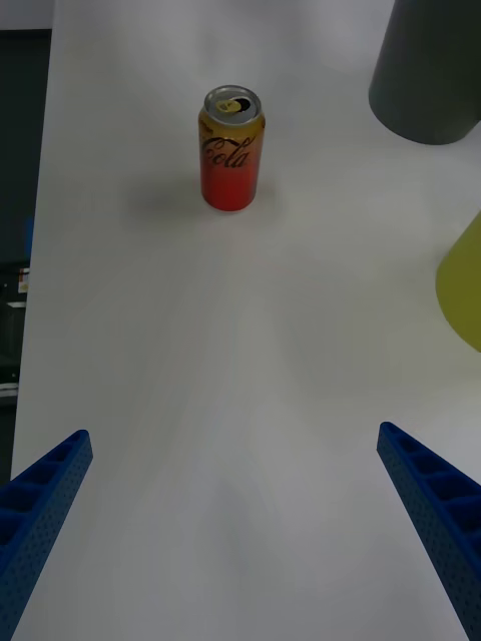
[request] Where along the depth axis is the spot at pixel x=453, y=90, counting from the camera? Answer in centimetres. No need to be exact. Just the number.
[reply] 46
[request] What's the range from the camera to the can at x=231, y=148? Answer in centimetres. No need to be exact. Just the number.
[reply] 37
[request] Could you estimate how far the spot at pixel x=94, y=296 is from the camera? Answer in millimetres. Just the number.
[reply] 398
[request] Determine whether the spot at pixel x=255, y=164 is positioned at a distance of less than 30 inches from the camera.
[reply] yes
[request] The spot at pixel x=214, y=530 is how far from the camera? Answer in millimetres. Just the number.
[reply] 326
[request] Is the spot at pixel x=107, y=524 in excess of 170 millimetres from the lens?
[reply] yes
